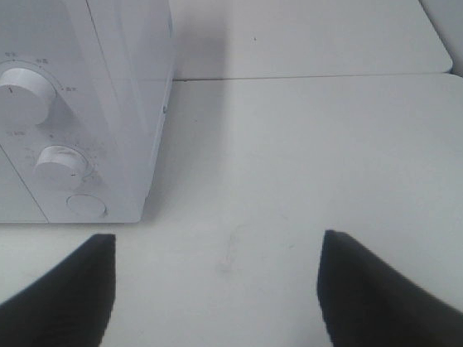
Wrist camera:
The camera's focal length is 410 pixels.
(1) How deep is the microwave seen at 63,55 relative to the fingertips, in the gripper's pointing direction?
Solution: 17.4 cm
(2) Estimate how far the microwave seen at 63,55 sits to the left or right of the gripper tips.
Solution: Left: 9.6 cm
